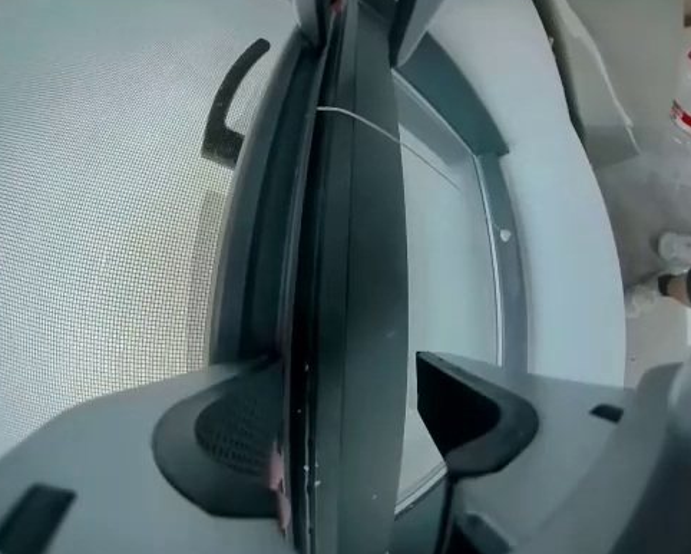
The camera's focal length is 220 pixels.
the bar located at <346, 266> z-depth ... 5.0 inches
viewer distance to the spot at <499, 213> ... 23.5 inches
the spot at <406, 260> z-depth ... 6.8 inches
viewer distance to the spot at <430, 114> ... 19.4 inches
Euclidean distance the bar located at <346, 266> to the spot at <531, 249> ... 28.1 inches
